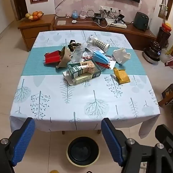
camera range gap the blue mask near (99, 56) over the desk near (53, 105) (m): 0.106
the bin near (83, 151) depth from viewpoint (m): 0.902
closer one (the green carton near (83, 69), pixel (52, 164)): green carton near (83, 69)
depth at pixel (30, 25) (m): 1.234
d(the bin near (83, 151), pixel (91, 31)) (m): 1.024
